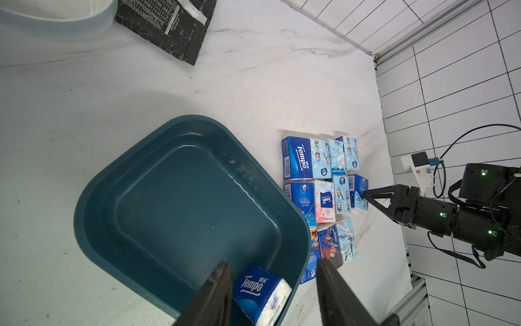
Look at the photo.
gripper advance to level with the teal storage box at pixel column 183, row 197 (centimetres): 13.2
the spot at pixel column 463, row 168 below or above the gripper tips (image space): above
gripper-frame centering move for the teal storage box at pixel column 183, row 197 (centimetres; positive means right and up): [-11.2, -5.8]
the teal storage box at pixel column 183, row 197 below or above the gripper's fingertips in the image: above
